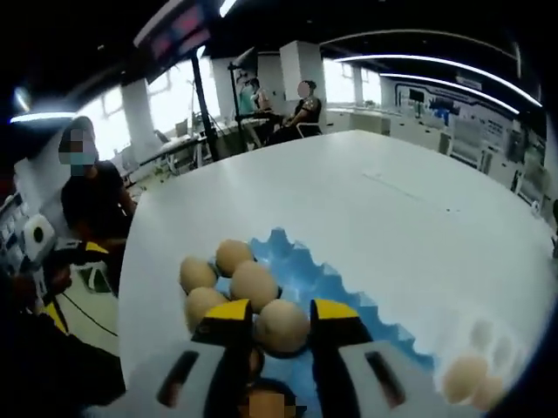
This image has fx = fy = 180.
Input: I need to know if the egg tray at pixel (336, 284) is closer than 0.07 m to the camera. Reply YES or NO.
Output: NO.
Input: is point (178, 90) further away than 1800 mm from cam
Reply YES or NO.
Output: YES.
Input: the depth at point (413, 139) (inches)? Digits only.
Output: 72.2
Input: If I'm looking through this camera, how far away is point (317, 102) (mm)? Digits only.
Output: 1944
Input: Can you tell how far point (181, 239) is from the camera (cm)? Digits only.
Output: 30.2
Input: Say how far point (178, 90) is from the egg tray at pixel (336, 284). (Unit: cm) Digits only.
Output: 462.9
